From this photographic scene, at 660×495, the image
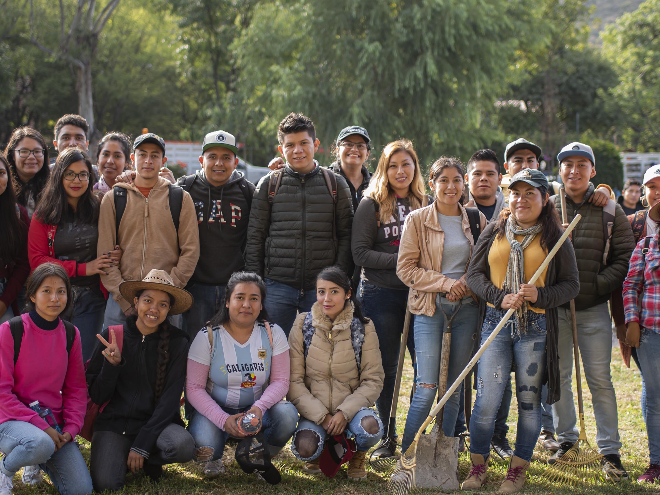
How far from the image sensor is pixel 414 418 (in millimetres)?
4600

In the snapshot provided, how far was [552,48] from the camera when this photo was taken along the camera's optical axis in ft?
128

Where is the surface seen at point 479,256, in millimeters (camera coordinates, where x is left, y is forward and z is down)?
(-925, 4495, 58)

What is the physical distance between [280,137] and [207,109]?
28.3m

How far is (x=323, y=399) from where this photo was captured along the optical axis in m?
4.69

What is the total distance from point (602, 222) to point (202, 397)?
2.80 m

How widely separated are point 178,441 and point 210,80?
35691 mm

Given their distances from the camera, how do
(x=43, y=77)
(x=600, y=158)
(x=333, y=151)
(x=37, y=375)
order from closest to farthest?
1. (x=37, y=375)
2. (x=333, y=151)
3. (x=600, y=158)
4. (x=43, y=77)

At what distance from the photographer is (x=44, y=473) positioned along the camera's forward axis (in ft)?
14.9

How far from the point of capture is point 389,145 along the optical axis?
490 centimetres

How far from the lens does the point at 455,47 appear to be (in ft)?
69.0

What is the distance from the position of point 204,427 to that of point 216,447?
14cm

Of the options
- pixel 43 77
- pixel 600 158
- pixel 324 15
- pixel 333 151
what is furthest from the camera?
pixel 43 77

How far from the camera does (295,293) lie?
513 centimetres

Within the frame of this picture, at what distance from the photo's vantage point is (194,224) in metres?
5.07

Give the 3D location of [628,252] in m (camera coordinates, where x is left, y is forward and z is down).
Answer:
(-1.93, 4.67, 0.04)

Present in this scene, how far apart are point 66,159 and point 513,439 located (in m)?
3.82

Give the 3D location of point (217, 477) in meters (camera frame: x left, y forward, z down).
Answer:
(0.71, 4.66, 1.46)

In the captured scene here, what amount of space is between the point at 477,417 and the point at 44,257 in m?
2.97

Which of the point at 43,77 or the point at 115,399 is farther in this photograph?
the point at 43,77

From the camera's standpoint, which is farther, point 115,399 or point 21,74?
point 21,74

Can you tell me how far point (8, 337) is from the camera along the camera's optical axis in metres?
4.29

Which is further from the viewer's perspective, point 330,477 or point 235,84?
point 235,84
